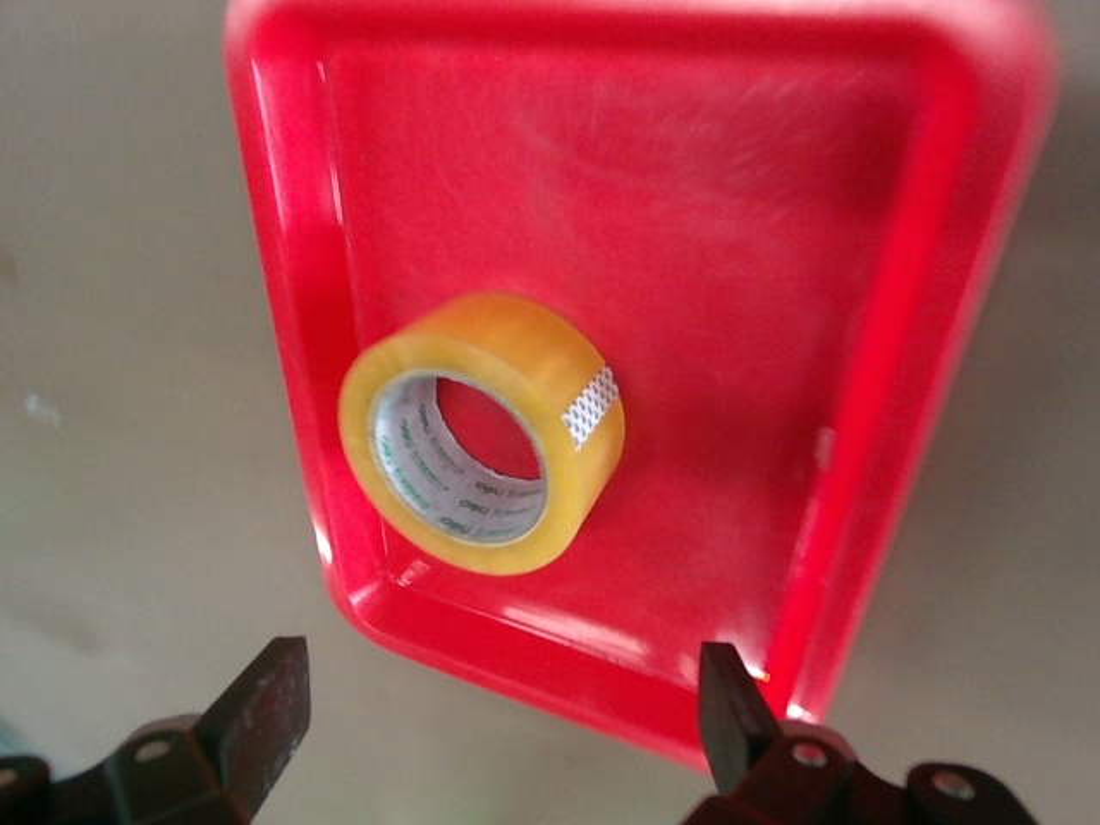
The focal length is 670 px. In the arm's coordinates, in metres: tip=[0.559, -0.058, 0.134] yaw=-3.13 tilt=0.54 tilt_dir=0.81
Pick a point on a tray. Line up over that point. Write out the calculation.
Tray: at (928, 258)
Where the gripper would land: (655, 410)
Gap right in the picture ≈ 0.083 m
Gap up in the picture ≈ 0.078 m
Picture right, in the arm's axes = (cos(yaw), sin(yaw)) = (cos(-3.13), sin(-3.13)) = (-1.000, -0.012)
Picture up, in the arm's axes = (-sin(yaw), cos(yaw)) = (0.012, -1.000)
Move = gap right × picture right + gap up × picture up = 0.083 × (-1.000, -0.012) + 0.078 × (0.012, -1.000) = (-0.082, -0.079) m
Target = tip + move = (0.559, -0.058) + (-0.082, -0.079) = (0.477, -0.137) m
Length of the move = √((-0.082)² + (-0.079)²) = 0.114 m
Already lined up (within 0.02 m)? 0.114 ≥ 0.02, so no
